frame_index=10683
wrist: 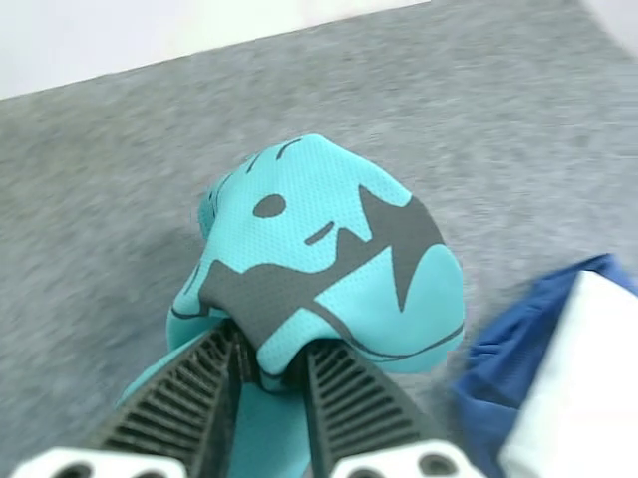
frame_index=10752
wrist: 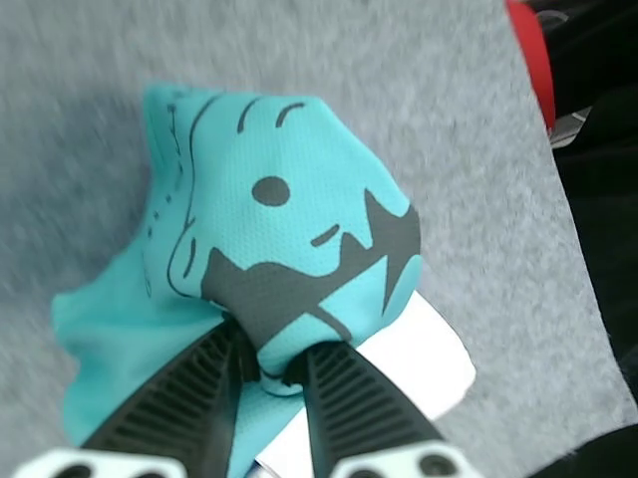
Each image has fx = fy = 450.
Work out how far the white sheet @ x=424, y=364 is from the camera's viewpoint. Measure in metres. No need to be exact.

about 0.31 metres

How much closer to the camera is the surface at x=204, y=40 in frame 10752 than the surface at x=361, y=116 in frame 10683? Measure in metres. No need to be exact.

0.09 metres

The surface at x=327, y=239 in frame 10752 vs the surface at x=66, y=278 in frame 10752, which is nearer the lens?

the surface at x=327, y=239 in frame 10752

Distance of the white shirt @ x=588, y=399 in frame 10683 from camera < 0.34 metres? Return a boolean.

true

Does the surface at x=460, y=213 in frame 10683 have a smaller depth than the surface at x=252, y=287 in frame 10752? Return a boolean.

false

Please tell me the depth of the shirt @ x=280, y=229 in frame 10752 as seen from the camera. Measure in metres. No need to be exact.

about 0.12 metres

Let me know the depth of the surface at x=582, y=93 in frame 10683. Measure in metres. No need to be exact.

about 0.40 metres

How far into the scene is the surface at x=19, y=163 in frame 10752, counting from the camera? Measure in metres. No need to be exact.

about 0.25 metres

